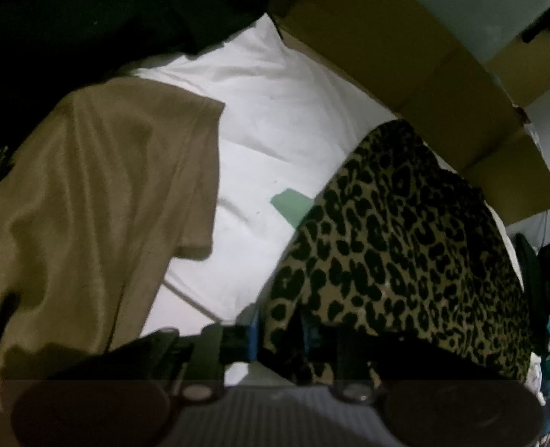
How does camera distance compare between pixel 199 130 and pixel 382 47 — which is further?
pixel 382 47

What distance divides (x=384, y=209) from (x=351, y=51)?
374 millimetres

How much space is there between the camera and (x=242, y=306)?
0.572 feet

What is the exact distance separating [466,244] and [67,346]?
408 mm

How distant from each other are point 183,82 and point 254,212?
143 mm

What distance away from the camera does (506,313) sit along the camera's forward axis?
11.81 inches

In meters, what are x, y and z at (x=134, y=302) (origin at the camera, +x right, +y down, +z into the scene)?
(-0.076, 0.041, 0.131)

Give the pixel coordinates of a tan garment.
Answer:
[96, 209]

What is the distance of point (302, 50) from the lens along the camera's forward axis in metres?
0.443

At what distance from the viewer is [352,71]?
1.519ft

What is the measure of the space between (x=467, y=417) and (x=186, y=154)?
191 millimetres

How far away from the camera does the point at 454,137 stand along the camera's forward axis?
0.432 metres

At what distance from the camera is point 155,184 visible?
15.0cm

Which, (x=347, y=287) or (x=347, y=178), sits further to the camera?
(x=347, y=178)

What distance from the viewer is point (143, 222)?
0.462 feet

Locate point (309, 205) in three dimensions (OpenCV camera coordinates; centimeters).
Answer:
(3.0, -1.6, 24.0)

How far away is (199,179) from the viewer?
175 mm

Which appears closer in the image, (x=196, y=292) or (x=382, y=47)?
(x=196, y=292)
